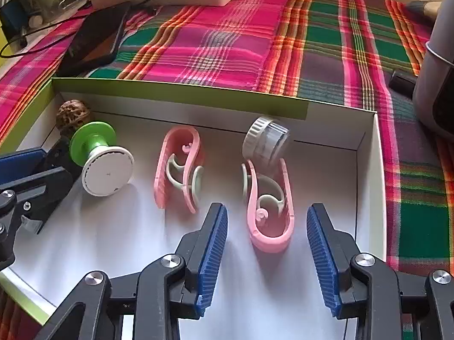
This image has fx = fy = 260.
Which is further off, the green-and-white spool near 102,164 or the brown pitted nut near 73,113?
brown pitted nut

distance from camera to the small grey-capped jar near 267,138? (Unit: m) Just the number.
0.130

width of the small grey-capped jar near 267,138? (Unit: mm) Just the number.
20

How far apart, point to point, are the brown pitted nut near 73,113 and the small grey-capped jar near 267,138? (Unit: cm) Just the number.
13.4

